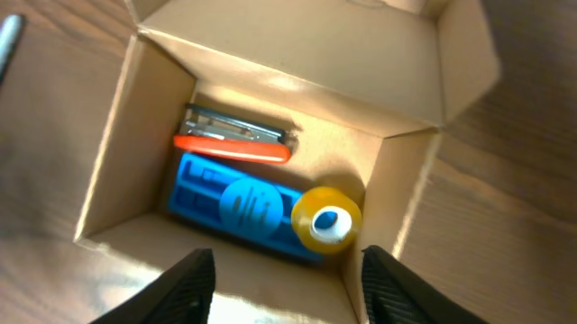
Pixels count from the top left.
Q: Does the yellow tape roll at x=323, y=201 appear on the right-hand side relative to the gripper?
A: Yep.
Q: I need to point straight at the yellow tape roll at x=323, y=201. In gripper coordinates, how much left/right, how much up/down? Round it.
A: 3 centimetres to the right and 6 centimetres down.
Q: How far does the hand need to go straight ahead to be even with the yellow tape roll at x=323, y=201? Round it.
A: 13 centimetres.
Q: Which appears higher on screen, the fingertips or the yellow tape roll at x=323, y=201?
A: The yellow tape roll at x=323, y=201.
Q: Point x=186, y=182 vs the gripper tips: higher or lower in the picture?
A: Higher.
